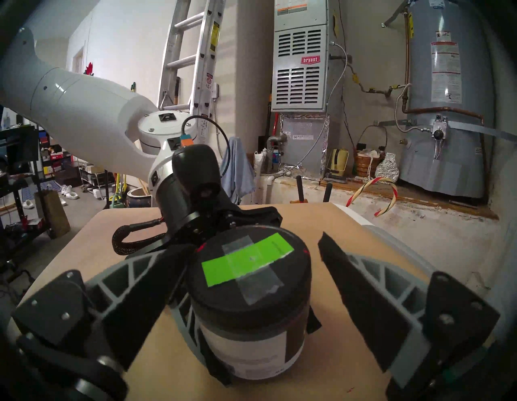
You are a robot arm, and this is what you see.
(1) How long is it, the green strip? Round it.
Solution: Measured along its longest side, the green strip is about 0.05m.
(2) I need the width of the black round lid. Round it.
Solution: From the image, the width of the black round lid is estimated at 0.06m.
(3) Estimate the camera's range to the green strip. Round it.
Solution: From where the picture was taken, the green strip is about 0.10m away.
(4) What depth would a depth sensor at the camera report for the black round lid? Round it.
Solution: The distance from the camera to the black round lid comes out to 0.08m.
